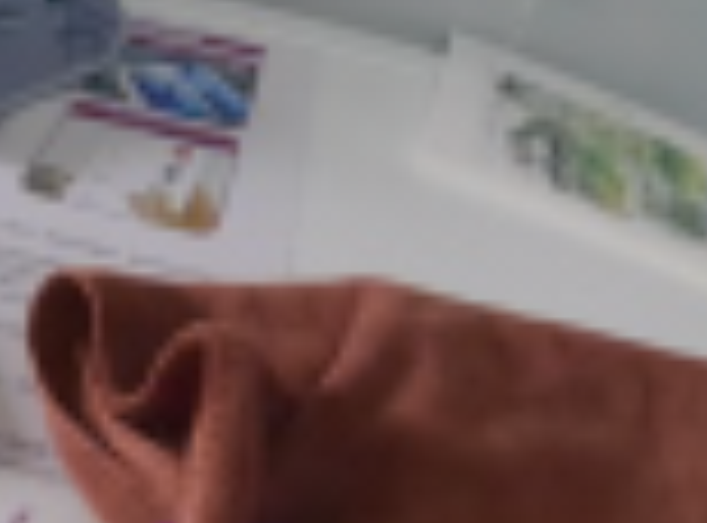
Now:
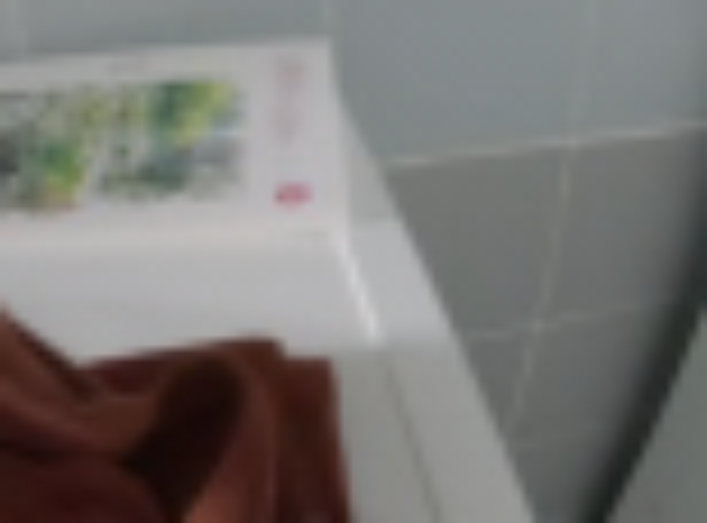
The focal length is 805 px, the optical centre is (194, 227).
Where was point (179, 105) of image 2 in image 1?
[675, 166]
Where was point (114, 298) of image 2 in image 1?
[675, 310]
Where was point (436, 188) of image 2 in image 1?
out of view
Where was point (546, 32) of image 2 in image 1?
out of view
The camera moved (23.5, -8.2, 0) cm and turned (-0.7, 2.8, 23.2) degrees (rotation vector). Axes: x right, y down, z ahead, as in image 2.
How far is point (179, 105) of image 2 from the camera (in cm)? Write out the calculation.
In image 1: (675, 166)
Lens distortion: too large to triangulate
Depth ~ 42.6 cm
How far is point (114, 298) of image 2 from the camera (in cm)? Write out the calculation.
In image 1: (675, 310)
Lens distortion: too large to triangulate
Depth ~ 33.1 cm
